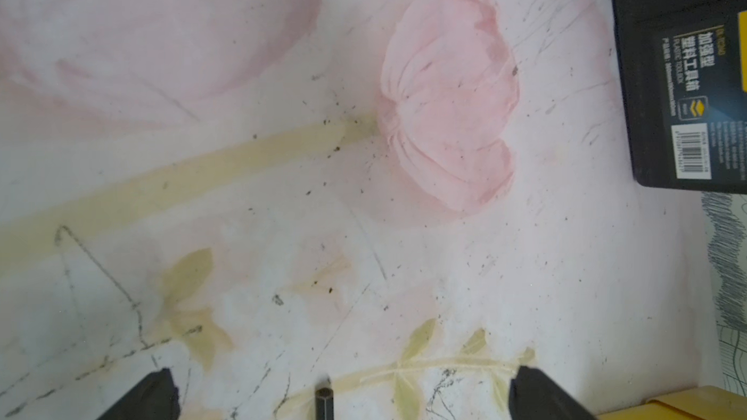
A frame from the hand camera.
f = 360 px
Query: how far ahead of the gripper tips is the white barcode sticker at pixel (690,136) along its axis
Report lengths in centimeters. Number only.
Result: 18.8
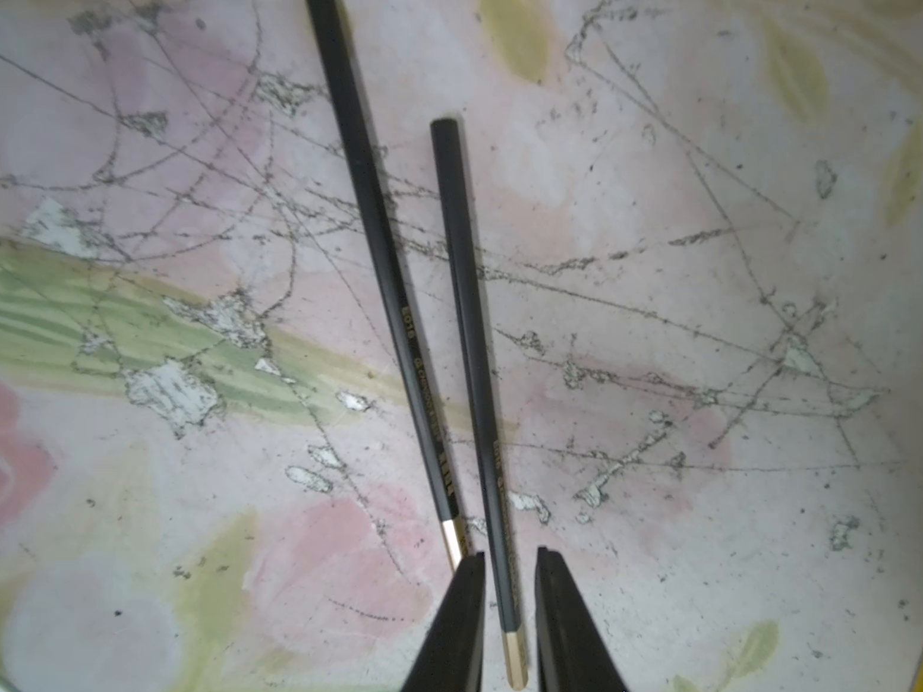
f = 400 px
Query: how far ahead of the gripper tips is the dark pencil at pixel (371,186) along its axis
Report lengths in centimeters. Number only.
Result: 5.3
